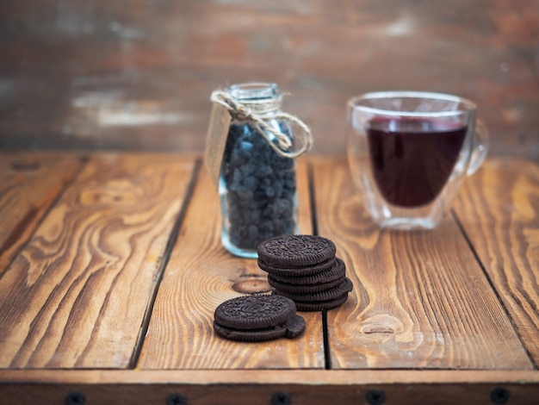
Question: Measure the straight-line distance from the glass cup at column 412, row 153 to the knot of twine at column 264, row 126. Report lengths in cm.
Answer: 13.0 cm

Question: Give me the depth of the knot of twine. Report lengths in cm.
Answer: 79.0 cm

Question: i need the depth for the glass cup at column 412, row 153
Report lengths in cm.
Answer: 86.9 cm

